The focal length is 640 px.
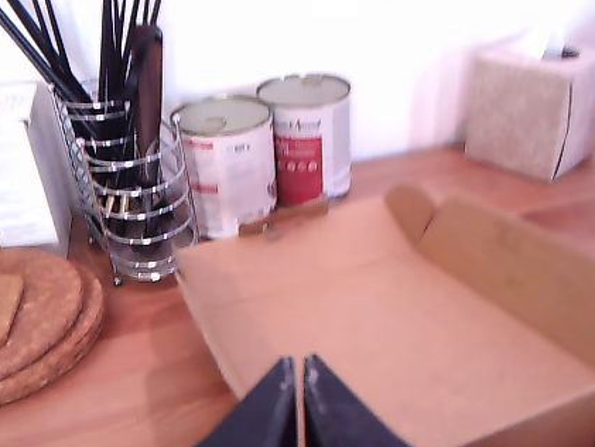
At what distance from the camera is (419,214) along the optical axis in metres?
0.503

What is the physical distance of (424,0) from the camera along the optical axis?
0.705m

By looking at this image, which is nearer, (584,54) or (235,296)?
(235,296)

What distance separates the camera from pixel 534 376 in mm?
357

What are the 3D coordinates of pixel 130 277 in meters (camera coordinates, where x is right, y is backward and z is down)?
(-0.153, -0.579, 0.050)

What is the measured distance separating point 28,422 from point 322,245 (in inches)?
9.50

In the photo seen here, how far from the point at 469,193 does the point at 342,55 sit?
0.666ft

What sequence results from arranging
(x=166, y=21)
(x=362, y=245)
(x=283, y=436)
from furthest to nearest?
(x=166, y=21) > (x=362, y=245) > (x=283, y=436)

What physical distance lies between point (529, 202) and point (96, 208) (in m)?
0.415

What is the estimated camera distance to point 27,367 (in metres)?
0.458

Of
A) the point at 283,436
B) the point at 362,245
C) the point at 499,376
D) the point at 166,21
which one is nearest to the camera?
the point at 283,436

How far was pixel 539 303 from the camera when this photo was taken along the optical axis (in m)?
0.403

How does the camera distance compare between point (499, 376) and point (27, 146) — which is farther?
point (27, 146)

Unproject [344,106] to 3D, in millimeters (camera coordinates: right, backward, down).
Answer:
(46, -636, -115)

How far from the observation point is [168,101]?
2.186ft

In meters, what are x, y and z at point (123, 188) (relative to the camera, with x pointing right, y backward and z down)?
(-0.155, -0.565, -0.031)

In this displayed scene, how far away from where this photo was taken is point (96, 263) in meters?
0.603

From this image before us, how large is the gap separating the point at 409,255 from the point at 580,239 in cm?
20.3

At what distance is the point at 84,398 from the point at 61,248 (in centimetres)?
19.3

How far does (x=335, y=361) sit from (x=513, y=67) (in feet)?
1.483

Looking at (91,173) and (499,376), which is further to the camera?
(91,173)

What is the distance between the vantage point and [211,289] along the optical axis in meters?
0.448

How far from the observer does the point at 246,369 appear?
0.376m
